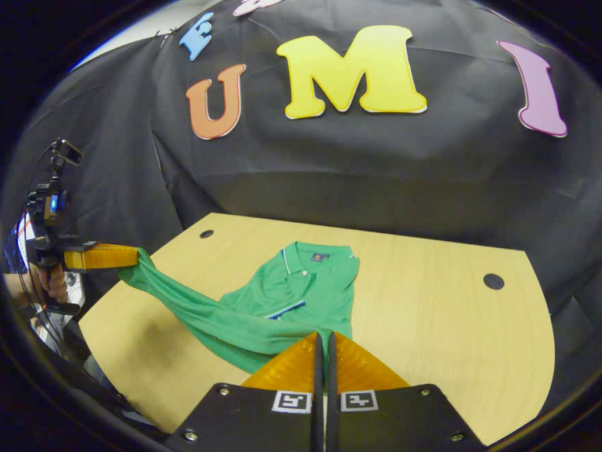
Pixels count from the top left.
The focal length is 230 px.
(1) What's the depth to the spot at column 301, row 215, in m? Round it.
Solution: 0.65
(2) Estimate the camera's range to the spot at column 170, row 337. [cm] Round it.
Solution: 32
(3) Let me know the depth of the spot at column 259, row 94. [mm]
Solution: 500
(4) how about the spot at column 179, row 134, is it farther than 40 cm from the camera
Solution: yes
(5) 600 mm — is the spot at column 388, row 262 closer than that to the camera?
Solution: yes
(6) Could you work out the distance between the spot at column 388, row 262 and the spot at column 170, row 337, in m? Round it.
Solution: 0.48
